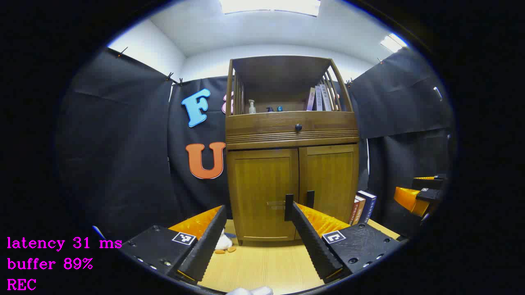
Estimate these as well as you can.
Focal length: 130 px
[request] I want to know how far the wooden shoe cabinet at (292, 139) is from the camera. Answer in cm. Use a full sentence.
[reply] Looking through the camera, the wooden shoe cabinet at (292, 139) is about 45.5 cm away.
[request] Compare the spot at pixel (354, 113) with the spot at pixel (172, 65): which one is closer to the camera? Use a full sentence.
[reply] Comparing the spot at pixel (354, 113) and the spot at pixel (172, 65), the smaller distance from the camera belongs to the spot at pixel (354, 113).
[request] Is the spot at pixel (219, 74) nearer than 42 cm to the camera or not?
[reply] no
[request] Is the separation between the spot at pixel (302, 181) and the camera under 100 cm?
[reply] yes
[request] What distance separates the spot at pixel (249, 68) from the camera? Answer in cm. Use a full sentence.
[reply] Along the camera's viewing axis, the spot at pixel (249, 68) is 60.7 cm out.
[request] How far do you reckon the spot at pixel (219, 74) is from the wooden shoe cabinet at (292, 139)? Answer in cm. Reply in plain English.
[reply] Straight-line distance, the spot at pixel (219, 74) to the wooden shoe cabinet at (292, 139): 99.5 cm.
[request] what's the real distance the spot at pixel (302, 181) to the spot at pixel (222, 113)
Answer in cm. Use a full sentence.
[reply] Going straight from the spot at pixel (302, 181) to the spot at pixel (222, 113) covers 77.5 cm.
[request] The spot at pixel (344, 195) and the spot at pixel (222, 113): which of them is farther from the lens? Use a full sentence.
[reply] Between the spot at pixel (344, 195) and the spot at pixel (222, 113), the object deeper in the scene is the spot at pixel (222, 113).
